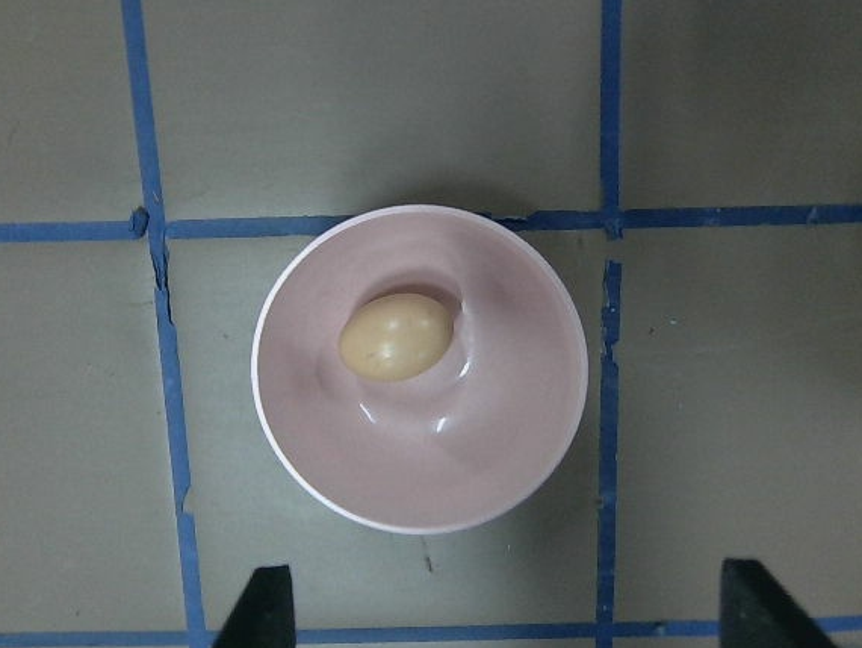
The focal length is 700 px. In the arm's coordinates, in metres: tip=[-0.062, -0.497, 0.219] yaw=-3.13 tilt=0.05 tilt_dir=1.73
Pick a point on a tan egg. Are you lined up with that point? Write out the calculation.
Tan egg: pixel (398, 335)
Where the gripper would land: (470, 373)
Error right in the image ≈ -0.035 m
Error up in the image ≈ 0.025 m
Image right, in the arm's axes = (cos(yaw), sin(yaw)) = (cos(-3.13), sin(-3.13)) = (-1.000, -0.012)
Image up, in the arm's axes = (-sin(yaw), cos(yaw)) = (0.012, -1.000)
Move = error right * image right + error up * image up = -0.035 * (-1.000, -0.012) + 0.025 * (0.012, -1.000) = (0.035, -0.025) m
Target = tip + move = (-0.062, -0.497) + (0.035, -0.025) = (-0.027, -0.522) m
Distance to move = sqrt(0.035^2 + (-0.025)^2) = 0.043 m
Lined up (within 0.02 m)? 0.043 >= 0.02, so no
